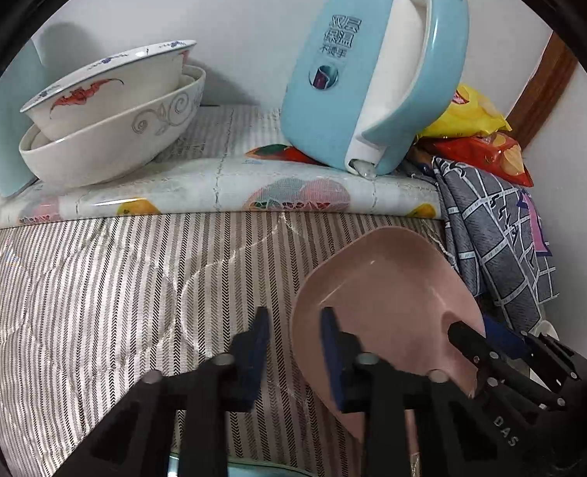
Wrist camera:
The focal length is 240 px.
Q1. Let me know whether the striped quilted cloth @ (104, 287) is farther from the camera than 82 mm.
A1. yes

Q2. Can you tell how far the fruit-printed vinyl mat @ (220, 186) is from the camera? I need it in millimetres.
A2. 161 mm or so.

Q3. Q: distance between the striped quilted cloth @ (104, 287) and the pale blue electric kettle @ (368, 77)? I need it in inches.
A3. Roughly 9.7 in.

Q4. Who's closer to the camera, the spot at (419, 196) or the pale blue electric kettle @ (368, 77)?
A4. The pale blue electric kettle @ (368, 77), it seems.

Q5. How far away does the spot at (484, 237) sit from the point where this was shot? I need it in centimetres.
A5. Roughly 15.9 cm from the viewpoint.

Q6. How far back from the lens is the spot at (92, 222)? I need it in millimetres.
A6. 150 mm.

